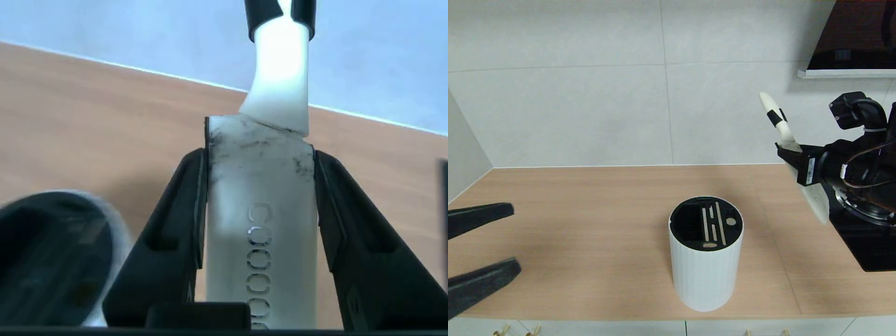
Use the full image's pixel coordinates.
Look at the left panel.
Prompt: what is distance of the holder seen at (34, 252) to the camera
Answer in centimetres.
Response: 25.8cm

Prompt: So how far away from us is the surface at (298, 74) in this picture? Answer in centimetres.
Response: 13.1cm

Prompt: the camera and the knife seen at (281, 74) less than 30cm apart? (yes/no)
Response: yes

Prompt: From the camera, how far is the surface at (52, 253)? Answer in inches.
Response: 10.0in

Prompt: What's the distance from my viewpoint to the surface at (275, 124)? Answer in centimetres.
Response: 12.9cm

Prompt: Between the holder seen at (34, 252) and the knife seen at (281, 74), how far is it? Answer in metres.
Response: 0.248m

